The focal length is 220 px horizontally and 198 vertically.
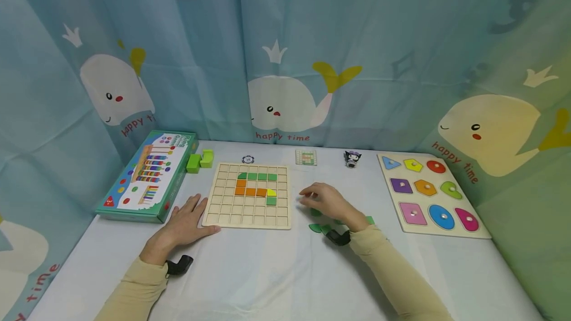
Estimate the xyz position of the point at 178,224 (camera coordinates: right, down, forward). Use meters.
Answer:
(-0.230, 0.152, 0.448)

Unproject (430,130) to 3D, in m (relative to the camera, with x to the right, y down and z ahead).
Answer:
(0.469, -0.108, 0.729)

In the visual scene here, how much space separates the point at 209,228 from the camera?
0.501 m

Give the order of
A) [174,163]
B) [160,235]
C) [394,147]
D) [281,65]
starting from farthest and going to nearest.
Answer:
[394,147], [174,163], [281,65], [160,235]

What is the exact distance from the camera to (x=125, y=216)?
48.6 cm

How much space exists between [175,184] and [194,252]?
20.3 cm

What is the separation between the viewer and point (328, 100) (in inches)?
23.38

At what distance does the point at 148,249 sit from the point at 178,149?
33.0 cm

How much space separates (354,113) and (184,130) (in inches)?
20.99

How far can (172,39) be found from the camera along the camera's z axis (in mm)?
462

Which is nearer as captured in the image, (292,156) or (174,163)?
(174,163)

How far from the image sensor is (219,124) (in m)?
0.666

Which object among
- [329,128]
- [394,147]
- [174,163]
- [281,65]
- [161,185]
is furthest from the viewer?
[394,147]

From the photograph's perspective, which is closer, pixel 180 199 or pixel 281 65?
pixel 281 65

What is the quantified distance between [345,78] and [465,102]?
35.0 cm

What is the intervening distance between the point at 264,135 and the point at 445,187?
0.583m

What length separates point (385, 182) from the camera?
67.3 cm

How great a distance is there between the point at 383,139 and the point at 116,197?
31.57 inches

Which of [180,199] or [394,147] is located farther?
[394,147]

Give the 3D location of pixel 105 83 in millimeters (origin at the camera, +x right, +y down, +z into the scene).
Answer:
(-485, -231, 552)

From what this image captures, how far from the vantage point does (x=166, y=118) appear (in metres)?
0.660

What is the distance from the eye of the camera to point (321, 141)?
2.460ft

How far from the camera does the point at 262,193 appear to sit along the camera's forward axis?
601 mm
